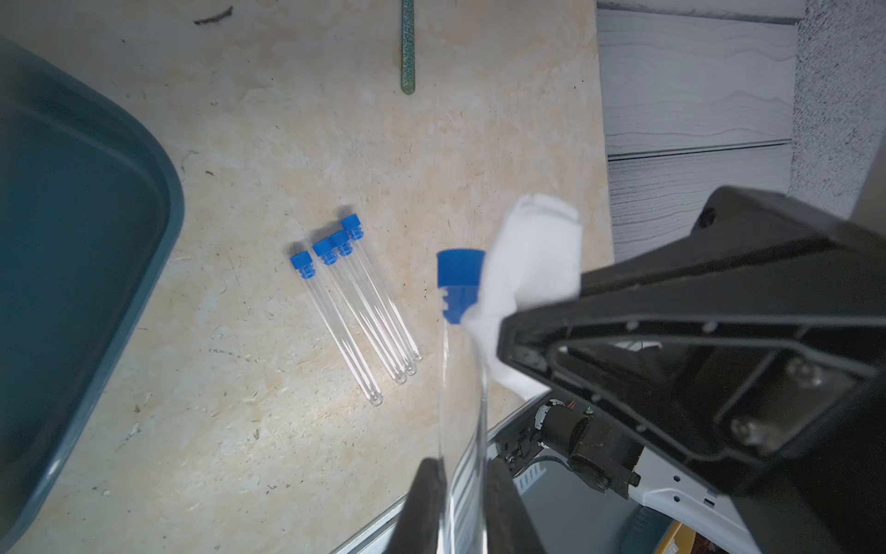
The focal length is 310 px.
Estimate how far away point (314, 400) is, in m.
0.287
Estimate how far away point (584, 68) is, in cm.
47.9
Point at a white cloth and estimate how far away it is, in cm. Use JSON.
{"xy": [530, 275], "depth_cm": 7.3}
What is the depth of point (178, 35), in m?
0.215
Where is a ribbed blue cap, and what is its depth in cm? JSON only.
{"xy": [459, 264], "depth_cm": 8.0}
